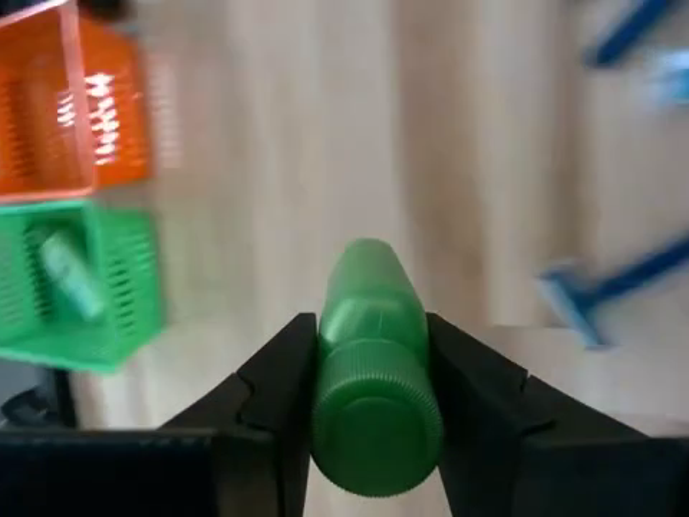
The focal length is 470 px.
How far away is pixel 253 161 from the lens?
28.5 cm

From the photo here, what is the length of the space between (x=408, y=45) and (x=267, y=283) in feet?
0.521

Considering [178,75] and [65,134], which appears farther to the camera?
[65,134]

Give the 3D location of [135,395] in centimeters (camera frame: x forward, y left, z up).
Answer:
(36.6, 16.9, -11.1)

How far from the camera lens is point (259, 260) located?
0.296 metres

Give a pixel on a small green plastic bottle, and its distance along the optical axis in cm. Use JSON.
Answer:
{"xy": [368, 358], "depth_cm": 7.8}

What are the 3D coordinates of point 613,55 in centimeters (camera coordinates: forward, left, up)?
(19.6, -11.1, 8.4)

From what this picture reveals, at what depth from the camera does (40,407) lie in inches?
15.69

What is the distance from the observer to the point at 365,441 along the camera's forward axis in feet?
0.240

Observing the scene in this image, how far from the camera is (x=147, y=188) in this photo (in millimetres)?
326

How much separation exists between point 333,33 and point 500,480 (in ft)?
0.792

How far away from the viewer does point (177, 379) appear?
1.127 feet

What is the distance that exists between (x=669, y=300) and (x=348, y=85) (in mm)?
185

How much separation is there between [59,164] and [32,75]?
0.071 meters

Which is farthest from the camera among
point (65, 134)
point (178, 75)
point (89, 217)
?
point (65, 134)

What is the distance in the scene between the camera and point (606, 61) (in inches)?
7.79

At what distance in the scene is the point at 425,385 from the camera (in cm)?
7.6

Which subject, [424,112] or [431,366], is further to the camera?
[424,112]
